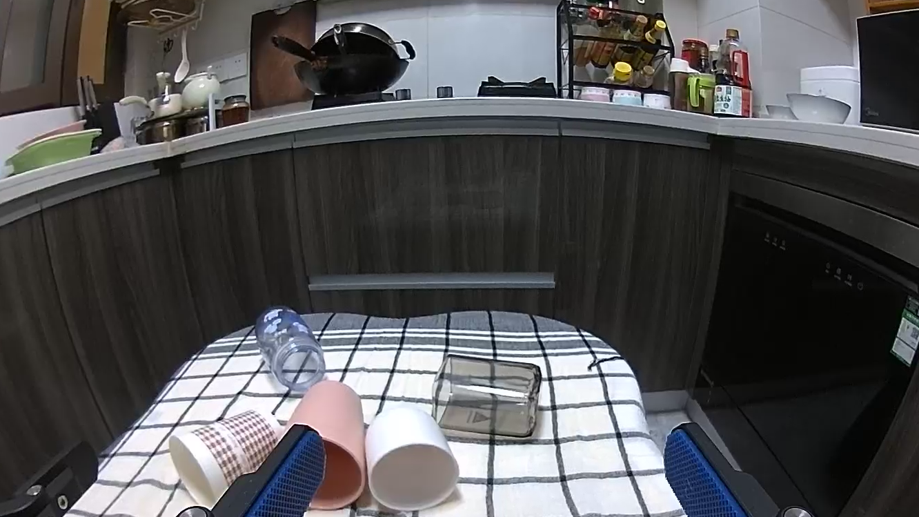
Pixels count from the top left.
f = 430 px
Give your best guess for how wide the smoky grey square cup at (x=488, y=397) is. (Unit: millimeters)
72 millimeters, roughly.
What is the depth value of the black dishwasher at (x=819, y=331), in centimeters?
I'd estimate 54 centimeters.
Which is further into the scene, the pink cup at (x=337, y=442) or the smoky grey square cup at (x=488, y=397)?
Farther: the smoky grey square cup
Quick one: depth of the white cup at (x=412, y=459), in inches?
About 11 inches.
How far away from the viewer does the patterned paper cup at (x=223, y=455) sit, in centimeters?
Depth: 26 centimeters.
